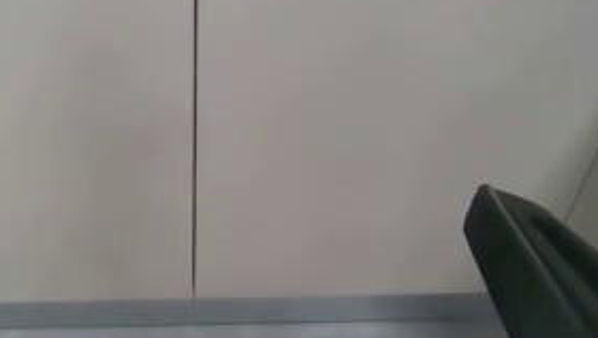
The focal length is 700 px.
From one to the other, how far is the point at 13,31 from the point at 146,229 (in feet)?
0.861

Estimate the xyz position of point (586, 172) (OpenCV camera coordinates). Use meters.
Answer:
(0.295, 0.007, 0.805)

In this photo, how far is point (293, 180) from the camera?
2.433 ft

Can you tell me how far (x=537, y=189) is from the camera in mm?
807

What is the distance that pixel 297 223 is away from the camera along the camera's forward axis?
78.4 cm

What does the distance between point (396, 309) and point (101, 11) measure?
586mm

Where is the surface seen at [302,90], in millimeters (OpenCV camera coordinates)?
(0, -71, 675)

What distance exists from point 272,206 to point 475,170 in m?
0.212

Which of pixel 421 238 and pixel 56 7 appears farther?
pixel 421 238

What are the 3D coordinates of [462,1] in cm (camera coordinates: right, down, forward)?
(13.4, -14.0, 64.9)

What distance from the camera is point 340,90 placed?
2.241ft

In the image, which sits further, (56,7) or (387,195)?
(387,195)

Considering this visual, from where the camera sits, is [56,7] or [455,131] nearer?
[56,7]

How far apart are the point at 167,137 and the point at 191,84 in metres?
0.064

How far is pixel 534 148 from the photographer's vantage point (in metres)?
0.770

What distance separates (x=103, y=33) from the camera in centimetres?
60.0

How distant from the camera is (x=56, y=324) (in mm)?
892

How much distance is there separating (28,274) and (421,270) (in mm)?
466

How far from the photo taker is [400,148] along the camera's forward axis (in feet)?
2.425

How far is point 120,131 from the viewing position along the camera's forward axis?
0.666 meters

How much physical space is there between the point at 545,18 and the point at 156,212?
0.406 m
